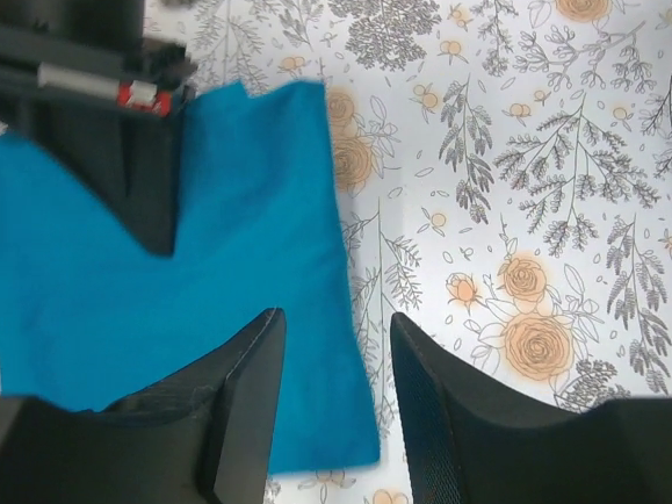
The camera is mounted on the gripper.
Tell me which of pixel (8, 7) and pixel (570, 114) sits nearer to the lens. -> pixel (8, 7)
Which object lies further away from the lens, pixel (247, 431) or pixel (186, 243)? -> pixel (186, 243)
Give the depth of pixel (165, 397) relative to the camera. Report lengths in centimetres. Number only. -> 7.7
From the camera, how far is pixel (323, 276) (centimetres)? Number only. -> 26.7
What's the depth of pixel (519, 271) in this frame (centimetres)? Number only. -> 28.4
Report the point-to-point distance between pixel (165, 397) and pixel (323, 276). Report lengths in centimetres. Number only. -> 19.2
